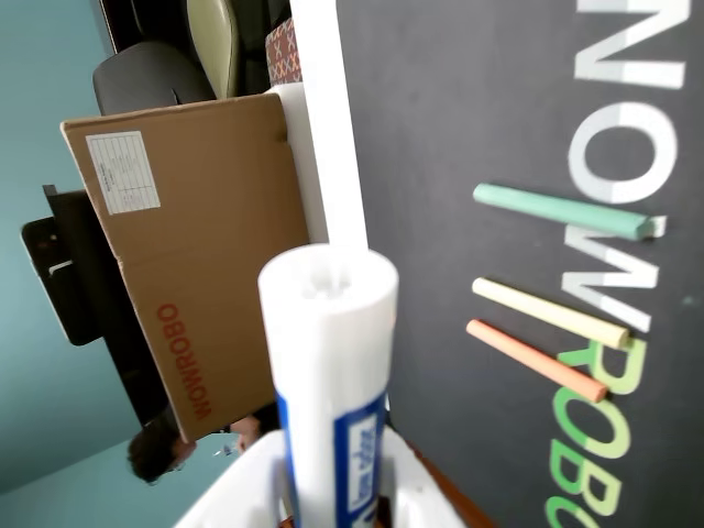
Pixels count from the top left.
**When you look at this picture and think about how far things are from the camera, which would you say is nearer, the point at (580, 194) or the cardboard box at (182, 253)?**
point at (580, 194)

